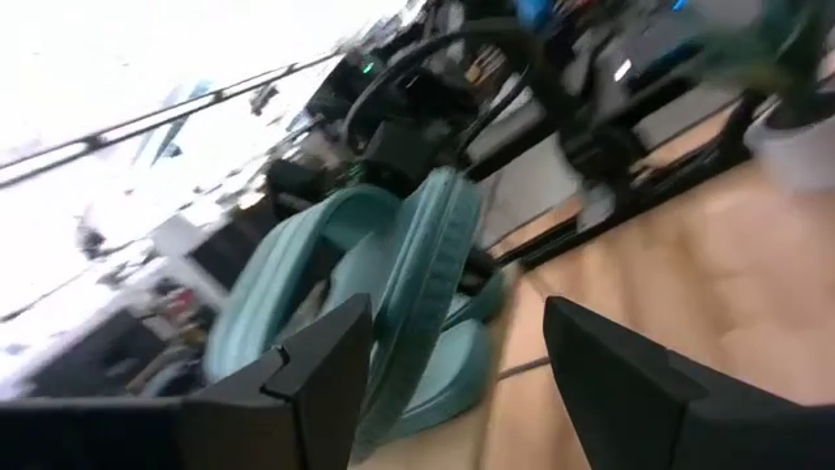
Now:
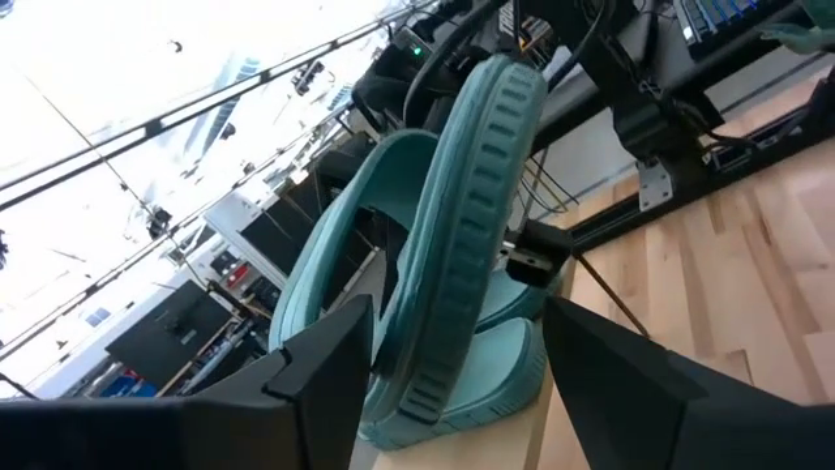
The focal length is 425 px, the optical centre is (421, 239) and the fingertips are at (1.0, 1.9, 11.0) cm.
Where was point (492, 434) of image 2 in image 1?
[439, 436]
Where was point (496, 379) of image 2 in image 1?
[443, 381]
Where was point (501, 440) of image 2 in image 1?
[446, 442]
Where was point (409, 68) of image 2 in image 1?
[358, 82]
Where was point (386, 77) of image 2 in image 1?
[337, 96]
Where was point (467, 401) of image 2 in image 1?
[415, 405]
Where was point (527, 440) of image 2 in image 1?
[470, 442]
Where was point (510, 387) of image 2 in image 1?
[454, 389]
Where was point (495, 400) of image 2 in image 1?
[441, 402]
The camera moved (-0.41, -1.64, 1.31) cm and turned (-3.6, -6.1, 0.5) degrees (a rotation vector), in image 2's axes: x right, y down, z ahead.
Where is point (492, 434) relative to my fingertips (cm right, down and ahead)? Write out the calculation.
Match in image 1: (439, 436)
Lens distortion: small
Without the rotation = (439, 436) rotated by (3.6, 6.1, -0.5) degrees = (485, 406)
Shift in y = 406 - 434 = -28 px
Pixels from centre = 406 - 239 = 167 px
Depth = (focal length * move down - pixels from centre * move ahead) / shift = (425 * (-1.64) - 167 * 1.31) / (-28) = (-697 - 218.77) / (-28) = -915.77 / (-28) = 32.7 cm
Right of the camera = (x - centre x) * depth / focal length = (492 - 421) * 32.7 / 425 = 5.5 cm
Down from the camera = (y - centre y) * depth / focal length = (434 - 239) * 32.7 / 425 = 15.0 cm
Offset = (right, down, depth) - fingertips = (5.5, 15.0, 32.7) - (1.0, 1.9, 11.0) = (4.5, 13.1, 21.7) cm
Between the fingers? no
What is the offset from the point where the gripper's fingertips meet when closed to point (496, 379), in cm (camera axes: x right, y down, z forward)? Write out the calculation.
Match in image 1: (443, 381)
Lens distortion: small
Without the rotation = (443, 381) rotated by (3.6, 6.1, -0.5) degrees = (489, 353)
Shift in y = 353 - 379 = -26 px
Pixels from centre = 353 - 239 = 114 px
Depth = (focal length * move down - pixels from centre * move ahead) / shift = (425 * (-1.64) - 114 * 1.31) / (-26) = (-697 - 149.34) / (-26) = -846.34 / (-26) = 32.6 cm
Right of the camera = (x - centre x) * depth / focal length = (496 - 421) * 32.6 / 425 = 5.8 cm
Down from the camera = (y - centre y) * depth / focal length = (379 - 239) * 32.6 / 425 = 10.7 cm
Offset = (right, down, depth) - fingertips = (5.8, 10.7, 32.6) - (1.0, 1.9, 11.0) = (4.8, 8.8, 21.6) cm
Between the fingers? no
